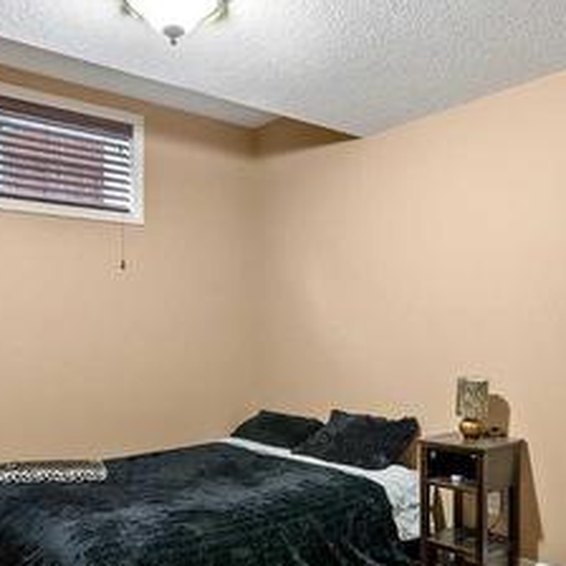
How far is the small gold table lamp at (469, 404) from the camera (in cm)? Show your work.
Edges: (471, 377), (471, 440)
True size ≈ 30.4 cm
Apparent size = 440 - 377 = 63 px
Focal length ≈ 650 px
Depth = focal length · true size / apparent size = 650 · 30.4 / 63 = 313.7 cm
